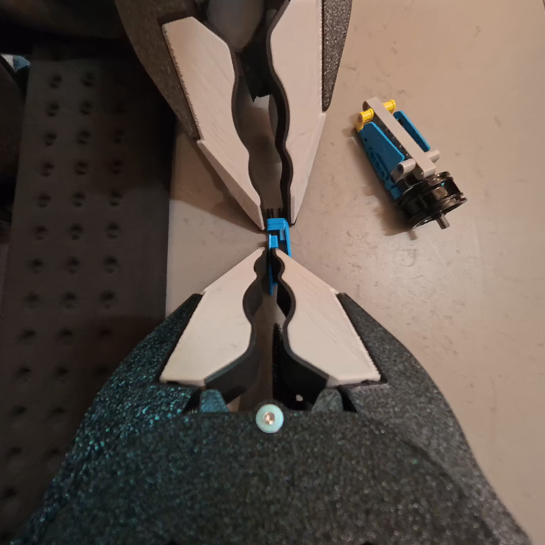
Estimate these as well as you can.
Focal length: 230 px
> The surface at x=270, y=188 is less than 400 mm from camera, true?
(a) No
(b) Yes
(b)
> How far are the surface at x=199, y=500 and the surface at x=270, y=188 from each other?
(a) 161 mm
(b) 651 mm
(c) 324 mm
(a)
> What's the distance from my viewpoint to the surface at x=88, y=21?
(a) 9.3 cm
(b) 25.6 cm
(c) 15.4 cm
(c)
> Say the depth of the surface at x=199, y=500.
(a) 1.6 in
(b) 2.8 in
(a)
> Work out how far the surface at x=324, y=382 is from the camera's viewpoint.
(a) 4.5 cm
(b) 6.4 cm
(b)
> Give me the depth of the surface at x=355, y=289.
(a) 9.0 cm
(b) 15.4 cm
(b)
